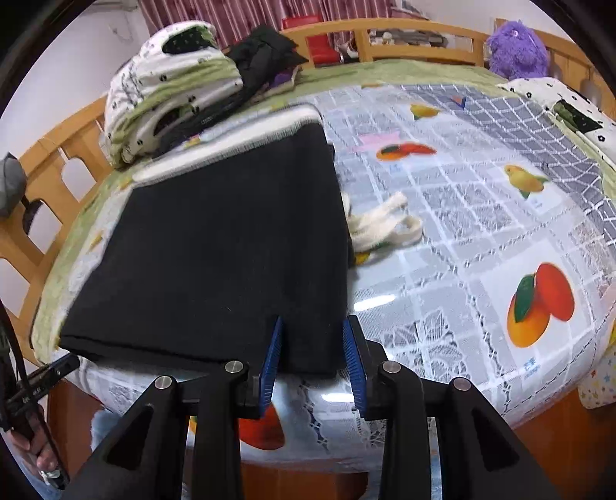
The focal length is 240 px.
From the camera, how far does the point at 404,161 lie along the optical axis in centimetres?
25.4

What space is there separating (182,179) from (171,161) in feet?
0.197

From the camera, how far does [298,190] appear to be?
0.167 metres

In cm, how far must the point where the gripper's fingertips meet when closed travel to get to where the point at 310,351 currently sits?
1.7

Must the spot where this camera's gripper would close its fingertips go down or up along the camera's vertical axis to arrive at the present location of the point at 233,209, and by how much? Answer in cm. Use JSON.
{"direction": "up", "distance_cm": 7.8}

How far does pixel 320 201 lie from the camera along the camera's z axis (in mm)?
155

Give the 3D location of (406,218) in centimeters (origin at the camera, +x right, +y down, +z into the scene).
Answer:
(7.9, -3.7, 18.7)

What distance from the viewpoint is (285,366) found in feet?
0.370

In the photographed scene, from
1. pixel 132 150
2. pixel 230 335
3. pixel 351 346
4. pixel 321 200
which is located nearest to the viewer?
pixel 351 346

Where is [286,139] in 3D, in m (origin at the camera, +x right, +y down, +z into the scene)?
(-0.025, -0.113, 0.199)

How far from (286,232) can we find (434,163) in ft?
0.692

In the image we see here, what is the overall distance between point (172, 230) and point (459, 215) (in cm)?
26.2

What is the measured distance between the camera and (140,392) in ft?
0.492

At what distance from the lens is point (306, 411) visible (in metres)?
0.125

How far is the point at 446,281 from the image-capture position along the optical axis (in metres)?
0.151

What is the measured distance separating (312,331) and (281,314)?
1.9cm

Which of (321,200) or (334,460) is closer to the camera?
(334,460)

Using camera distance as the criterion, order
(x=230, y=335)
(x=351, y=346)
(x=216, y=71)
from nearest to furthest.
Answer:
(x=351, y=346) < (x=230, y=335) < (x=216, y=71)

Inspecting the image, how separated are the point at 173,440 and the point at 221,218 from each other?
0.528ft

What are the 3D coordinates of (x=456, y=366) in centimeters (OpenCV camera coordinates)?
(8.9, 6.5, 11.8)

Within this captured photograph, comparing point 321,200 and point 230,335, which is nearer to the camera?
point 230,335

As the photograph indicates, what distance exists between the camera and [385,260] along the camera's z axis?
6.97 inches

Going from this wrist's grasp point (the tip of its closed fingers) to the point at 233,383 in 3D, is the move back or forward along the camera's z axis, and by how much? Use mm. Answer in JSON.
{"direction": "back", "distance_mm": 64}

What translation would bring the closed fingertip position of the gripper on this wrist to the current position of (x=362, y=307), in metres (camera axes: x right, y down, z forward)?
(0.033, -0.006, 0.029)

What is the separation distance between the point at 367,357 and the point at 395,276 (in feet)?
0.324

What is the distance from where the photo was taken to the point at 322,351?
0.113 m

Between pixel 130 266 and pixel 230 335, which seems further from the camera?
pixel 130 266
